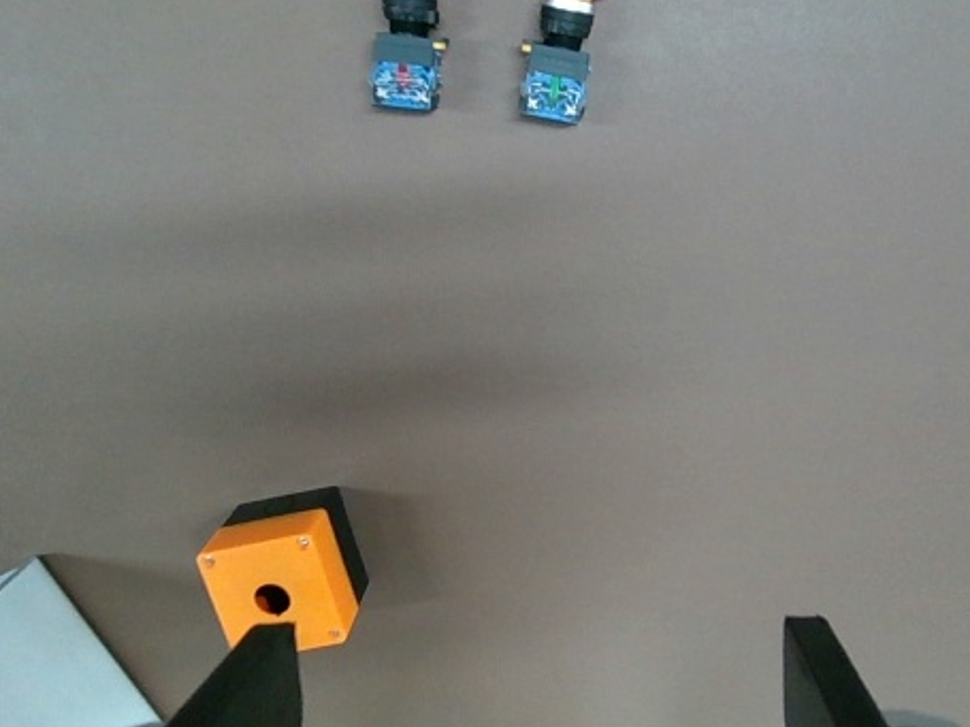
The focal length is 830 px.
How far off is the orange box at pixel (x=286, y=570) from the hand's fingertips? Reply in plain English. -> Around 14.9in to the orange box.
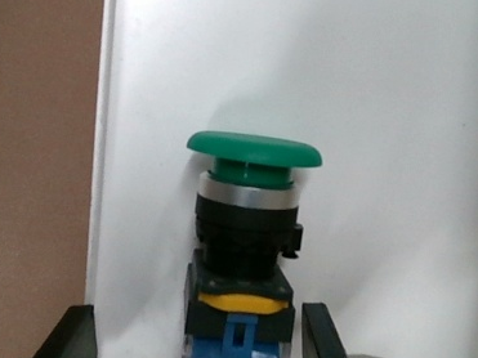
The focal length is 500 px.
How far off is the green-capped button at pixel (x=248, y=260) from the hand's fingertips? Reply in plain English. -> Around 1.7in to the green-capped button at pixel (x=248, y=260).
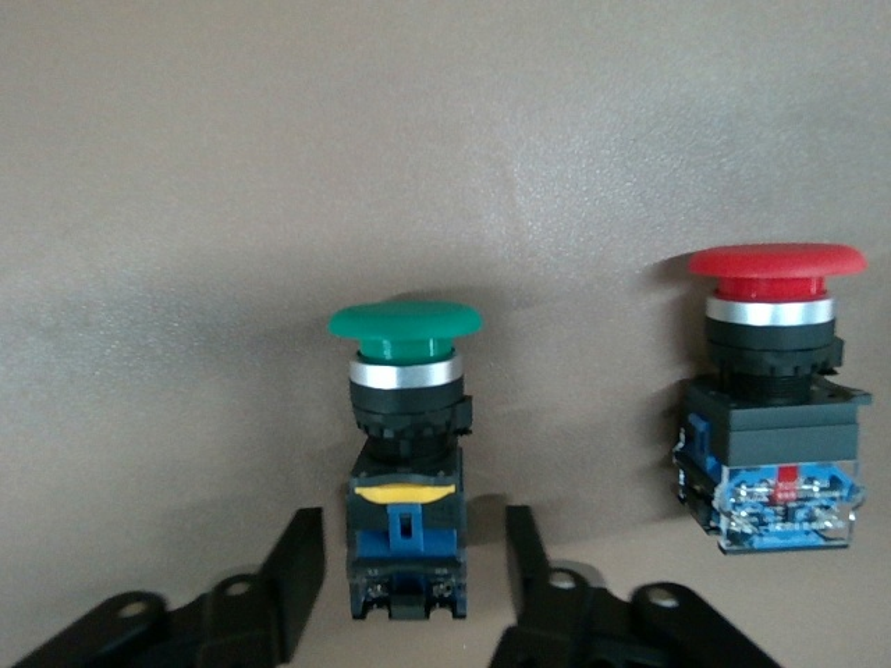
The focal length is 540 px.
How far off is the green-capped button at pixel (x=405, y=416) from the hand's fingertips? Reply in plain English. -> Around 2.0in to the green-capped button at pixel (x=405, y=416).
